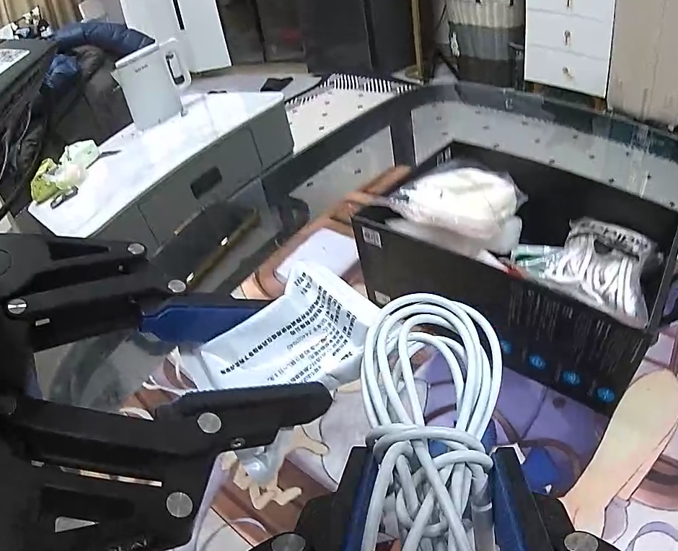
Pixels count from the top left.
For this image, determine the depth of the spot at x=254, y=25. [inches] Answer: approximately 95.9 in
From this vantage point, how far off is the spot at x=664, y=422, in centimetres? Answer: approximately 18.9 cm
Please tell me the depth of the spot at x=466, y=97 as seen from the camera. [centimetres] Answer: approximately 62.6 cm
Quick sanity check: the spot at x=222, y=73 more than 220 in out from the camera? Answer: no
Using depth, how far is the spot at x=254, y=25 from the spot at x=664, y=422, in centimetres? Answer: approximately 289.3 cm
